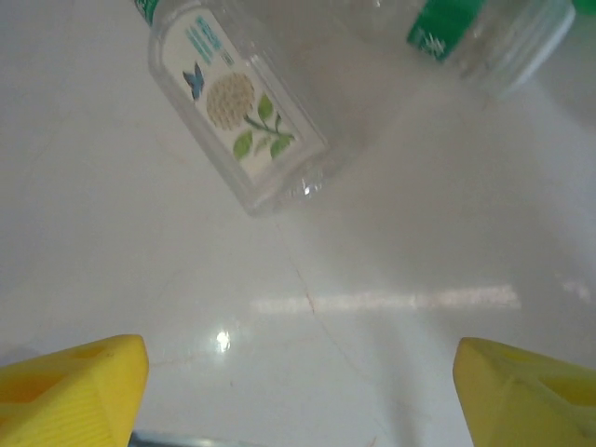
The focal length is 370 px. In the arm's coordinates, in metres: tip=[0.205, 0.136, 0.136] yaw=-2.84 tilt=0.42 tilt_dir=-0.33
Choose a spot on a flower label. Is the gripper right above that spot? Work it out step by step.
Flower label: at (237, 115)
Where the gripper would land: (374, 237)
Gap right in the image ~ -0.051 m
Gap up in the image ~ 0.064 m
Image right, in the arm's axes = (cos(yaw), sin(yaw)) = (cos(-2.84), sin(-2.84)) = (-0.955, -0.297)
Image up, in the arm's axes = (-sin(yaw), cos(yaw)) = (0.297, -0.955)
Move = gap right * image right + gap up * image up = -0.051 * (-0.955, -0.297) + 0.064 * (0.297, -0.955) = (0.068, -0.046) m
Goal = tip + move = (0.205, 0.136) + (0.068, -0.046) = (0.273, 0.090) m
Length of the move = sqrt(0.068**2 + (-0.046)**2) = 0.082 m
Lined up (within 0.02 m)? 0.082 >= 0.02, so no
